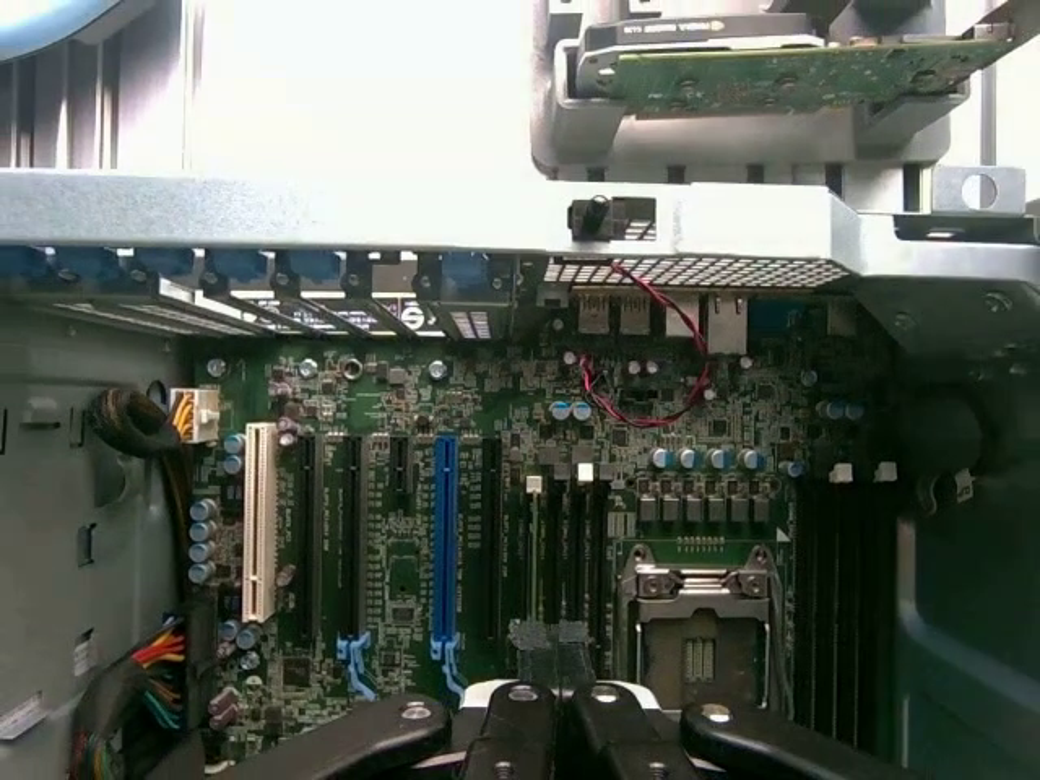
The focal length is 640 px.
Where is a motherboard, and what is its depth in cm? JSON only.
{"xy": [424, 519], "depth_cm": 29.2}
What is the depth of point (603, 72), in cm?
25.1
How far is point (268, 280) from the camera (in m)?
0.18
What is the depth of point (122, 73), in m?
0.30
